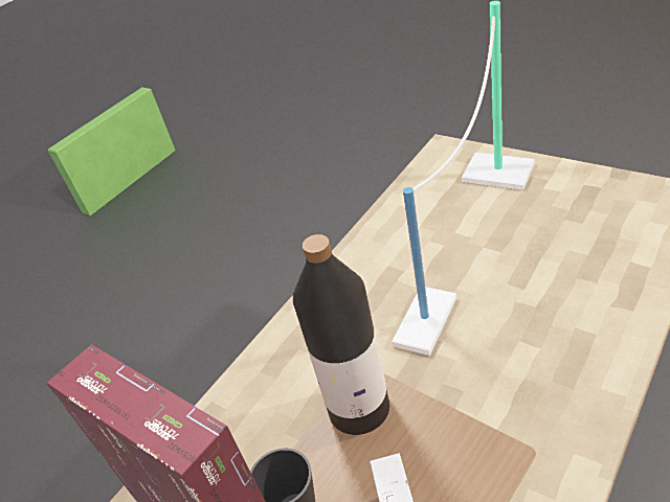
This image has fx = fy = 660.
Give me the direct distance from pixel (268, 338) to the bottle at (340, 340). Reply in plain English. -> About 317 mm apart.
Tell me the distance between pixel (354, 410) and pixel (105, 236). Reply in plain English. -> Straight line: 1797 mm.
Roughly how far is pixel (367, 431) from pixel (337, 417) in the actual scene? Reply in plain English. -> Looks like 48 mm.
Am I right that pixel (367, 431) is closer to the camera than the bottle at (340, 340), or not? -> nope
